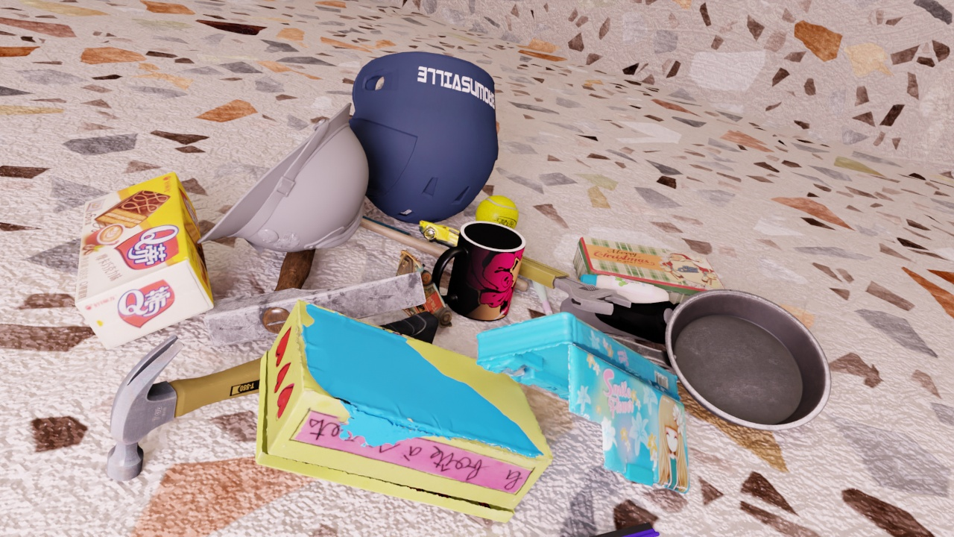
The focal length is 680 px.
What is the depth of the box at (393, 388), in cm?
55.2
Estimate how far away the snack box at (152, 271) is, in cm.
73.9
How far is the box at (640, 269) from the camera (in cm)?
99.7
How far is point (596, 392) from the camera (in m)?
0.55
